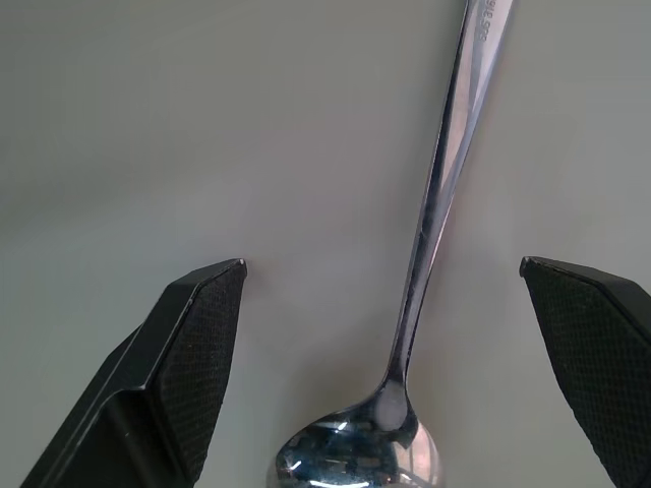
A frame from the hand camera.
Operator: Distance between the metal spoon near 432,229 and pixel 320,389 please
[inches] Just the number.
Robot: 2.0
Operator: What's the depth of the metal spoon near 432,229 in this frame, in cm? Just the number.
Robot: 10.3
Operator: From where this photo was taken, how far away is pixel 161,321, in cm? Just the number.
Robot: 6.8
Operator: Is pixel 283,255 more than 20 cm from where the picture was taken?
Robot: no
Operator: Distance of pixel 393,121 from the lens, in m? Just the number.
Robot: 0.102
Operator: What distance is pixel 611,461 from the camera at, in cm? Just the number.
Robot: 6.9
